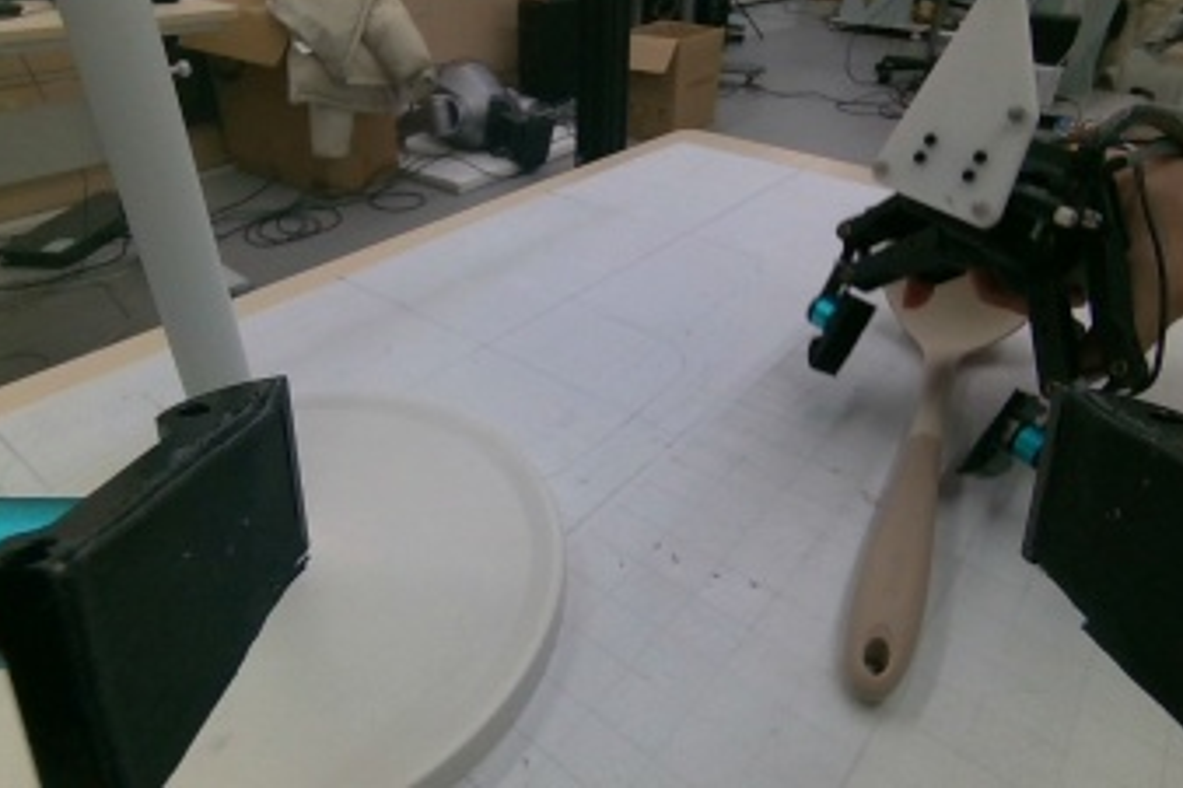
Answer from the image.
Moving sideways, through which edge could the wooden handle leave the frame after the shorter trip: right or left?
right
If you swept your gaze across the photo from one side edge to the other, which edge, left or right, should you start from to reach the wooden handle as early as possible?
right
